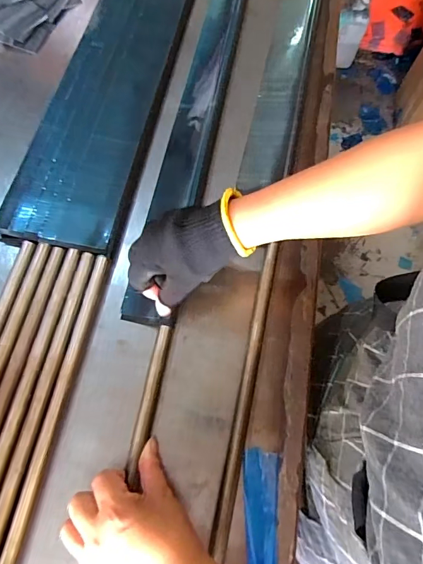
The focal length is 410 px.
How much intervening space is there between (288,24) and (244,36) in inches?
3.27

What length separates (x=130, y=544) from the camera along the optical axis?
341mm

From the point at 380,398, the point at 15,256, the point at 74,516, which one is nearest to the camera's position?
the point at 380,398

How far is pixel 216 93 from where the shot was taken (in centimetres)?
57.9

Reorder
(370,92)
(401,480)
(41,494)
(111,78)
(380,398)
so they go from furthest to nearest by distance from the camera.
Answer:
(370,92) → (111,78) → (41,494) → (380,398) → (401,480)

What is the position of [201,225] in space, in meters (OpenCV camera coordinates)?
(-0.009, -0.055, 0.386)

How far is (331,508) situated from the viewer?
412mm

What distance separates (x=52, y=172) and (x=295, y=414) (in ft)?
1.31

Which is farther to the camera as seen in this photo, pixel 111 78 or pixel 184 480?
pixel 111 78

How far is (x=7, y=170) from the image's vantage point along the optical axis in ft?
1.69

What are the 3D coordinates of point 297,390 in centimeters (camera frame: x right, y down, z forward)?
(9.2, 11.2, 44.4)

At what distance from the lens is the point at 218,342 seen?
1.501ft

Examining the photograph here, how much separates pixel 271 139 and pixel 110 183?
22.4cm

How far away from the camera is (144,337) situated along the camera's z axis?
463mm

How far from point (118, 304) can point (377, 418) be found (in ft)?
0.97

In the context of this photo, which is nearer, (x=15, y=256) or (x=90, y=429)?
(x=90, y=429)

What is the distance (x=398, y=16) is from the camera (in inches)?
59.55

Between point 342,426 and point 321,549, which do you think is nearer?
point 342,426

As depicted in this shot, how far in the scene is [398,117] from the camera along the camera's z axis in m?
1.46

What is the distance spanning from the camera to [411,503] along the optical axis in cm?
21.1

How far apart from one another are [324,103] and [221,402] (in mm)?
441

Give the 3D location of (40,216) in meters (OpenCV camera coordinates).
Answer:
(-0.201, -0.080, 0.487)

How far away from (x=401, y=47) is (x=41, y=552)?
197.4cm
